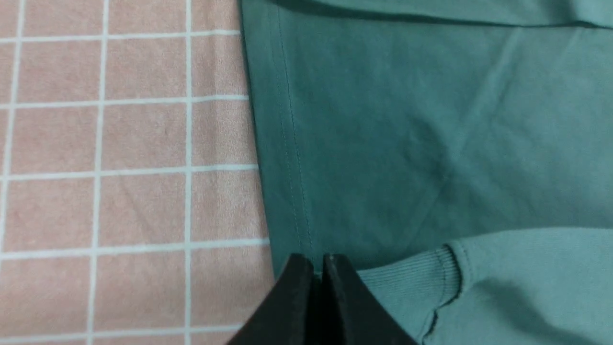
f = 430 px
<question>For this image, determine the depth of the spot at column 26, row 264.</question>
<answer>About 8.7 inches.</answer>
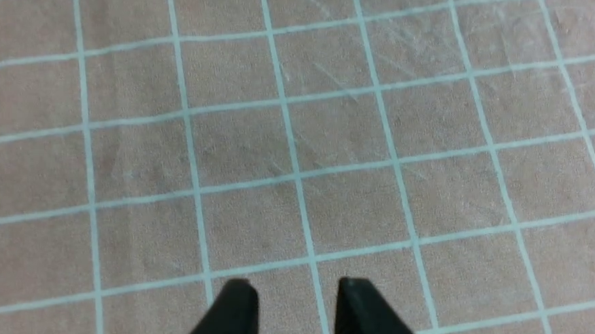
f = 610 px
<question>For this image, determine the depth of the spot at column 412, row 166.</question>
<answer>About 11.6 inches.</answer>
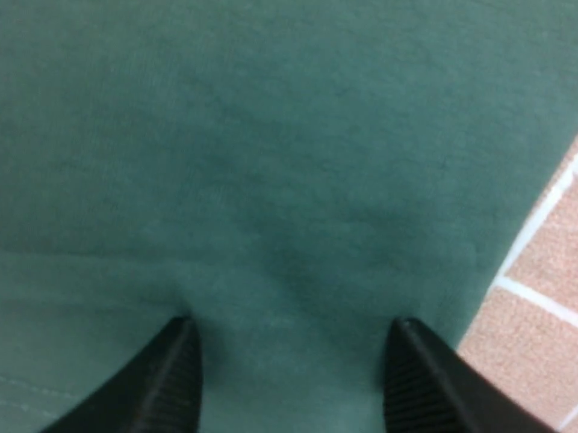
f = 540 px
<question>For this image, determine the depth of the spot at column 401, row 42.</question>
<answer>About 3.7 inches.</answer>
